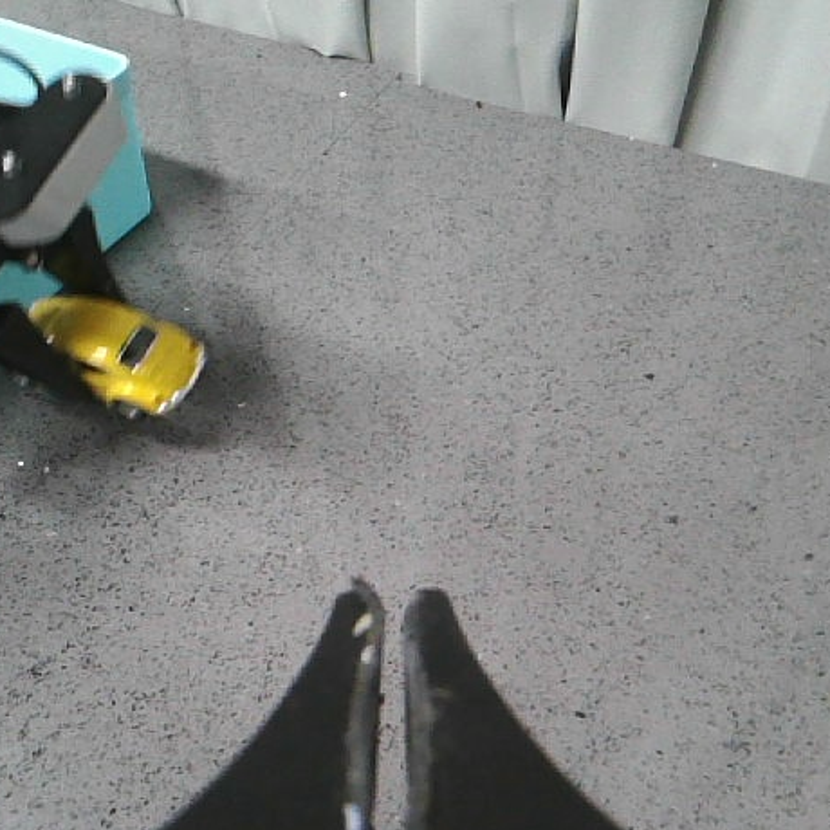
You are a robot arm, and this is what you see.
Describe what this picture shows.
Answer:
A robot gripper at the left holds a yellow toy car near a light blue box on a speckled grey surface, with pale pleated fabric behind and another pair of dark gripper fingers in the foreground.
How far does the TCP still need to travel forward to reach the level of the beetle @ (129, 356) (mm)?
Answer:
~301mm
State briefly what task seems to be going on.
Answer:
Moving a toy car with a gripper.
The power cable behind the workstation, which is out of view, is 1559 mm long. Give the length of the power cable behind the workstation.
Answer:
The power cable is 1559 mm long.
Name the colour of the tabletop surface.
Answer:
The surface is grey with dark speckles.
